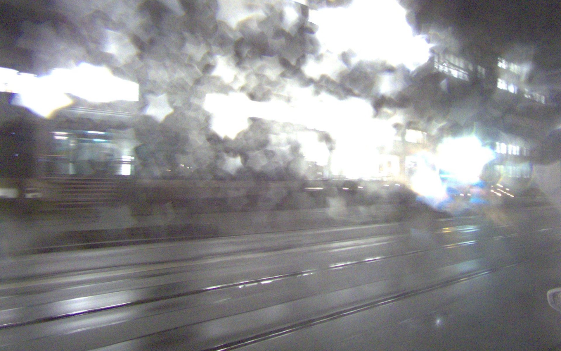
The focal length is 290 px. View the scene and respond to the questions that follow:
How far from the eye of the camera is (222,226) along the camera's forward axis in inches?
358

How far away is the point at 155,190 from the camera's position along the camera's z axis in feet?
58.2

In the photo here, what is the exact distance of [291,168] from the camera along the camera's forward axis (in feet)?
74.9

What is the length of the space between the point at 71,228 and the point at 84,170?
1056cm

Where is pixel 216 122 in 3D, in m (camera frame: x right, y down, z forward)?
(-4.49, -3.61, 19.49)

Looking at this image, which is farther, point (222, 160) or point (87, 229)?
point (222, 160)

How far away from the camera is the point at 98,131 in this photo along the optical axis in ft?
53.3

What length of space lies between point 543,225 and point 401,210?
16.0 ft

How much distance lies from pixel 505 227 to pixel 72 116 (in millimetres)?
20172

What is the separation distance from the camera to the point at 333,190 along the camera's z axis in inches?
763

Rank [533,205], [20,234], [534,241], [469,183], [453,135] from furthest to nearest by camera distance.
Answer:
[453,135] → [469,183] → [533,205] → [534,241] → [20,234]

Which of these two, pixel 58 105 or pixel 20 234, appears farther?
pixel 58 105

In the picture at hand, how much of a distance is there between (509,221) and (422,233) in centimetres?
524

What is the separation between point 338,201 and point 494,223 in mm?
7791

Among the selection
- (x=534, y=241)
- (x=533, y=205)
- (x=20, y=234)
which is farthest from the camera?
(x=533, y=205)

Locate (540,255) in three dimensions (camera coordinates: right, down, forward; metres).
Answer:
(5.46, 1.58, 6.08)

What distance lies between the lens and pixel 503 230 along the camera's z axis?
9025 mm

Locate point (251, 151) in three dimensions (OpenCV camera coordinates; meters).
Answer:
(-2.31, -1.82, 21.28)

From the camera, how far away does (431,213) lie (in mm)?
13210

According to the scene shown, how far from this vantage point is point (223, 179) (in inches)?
785

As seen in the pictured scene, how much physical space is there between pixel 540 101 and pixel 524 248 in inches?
732

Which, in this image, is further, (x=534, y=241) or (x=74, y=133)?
(x=74, y=133)

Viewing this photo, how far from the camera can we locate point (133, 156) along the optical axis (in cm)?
1712
